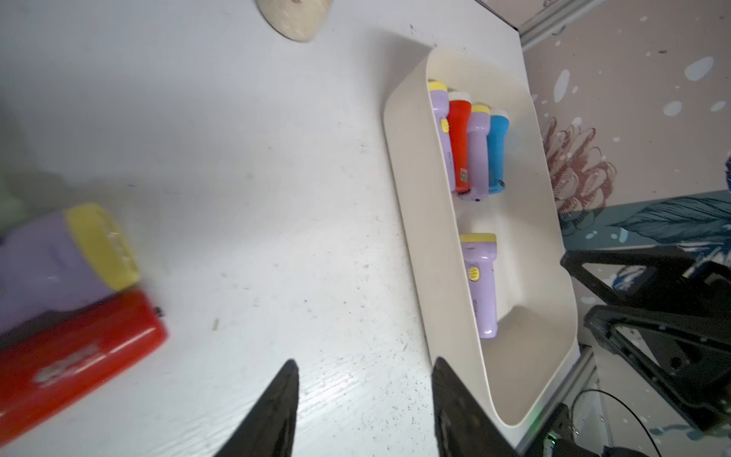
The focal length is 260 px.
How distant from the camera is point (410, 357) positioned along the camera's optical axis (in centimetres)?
28.0

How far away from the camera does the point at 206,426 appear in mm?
171

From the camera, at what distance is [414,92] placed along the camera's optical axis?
0.811 ft

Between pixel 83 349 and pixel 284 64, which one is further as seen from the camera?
pixel 284 64

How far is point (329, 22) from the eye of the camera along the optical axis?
276mm

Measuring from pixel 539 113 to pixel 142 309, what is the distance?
0.81 meters

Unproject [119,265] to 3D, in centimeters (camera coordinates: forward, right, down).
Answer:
(12.6, -12.0, 2.0)

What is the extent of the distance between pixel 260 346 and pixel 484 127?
360mm

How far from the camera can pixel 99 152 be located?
0.16 metres

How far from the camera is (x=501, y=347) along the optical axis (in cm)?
35.8

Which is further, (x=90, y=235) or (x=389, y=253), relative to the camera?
(x=389, y=253)

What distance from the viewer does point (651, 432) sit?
0.54 m

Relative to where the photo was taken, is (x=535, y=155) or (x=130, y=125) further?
(x=535, y=155)

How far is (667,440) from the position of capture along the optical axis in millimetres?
526

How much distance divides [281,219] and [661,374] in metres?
0.27

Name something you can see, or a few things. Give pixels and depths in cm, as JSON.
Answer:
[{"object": "red flashlight", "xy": [75, 355], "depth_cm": 11.7}]

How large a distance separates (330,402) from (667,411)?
0.74 m

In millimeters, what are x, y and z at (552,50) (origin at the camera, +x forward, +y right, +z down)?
(614, 452, -387)
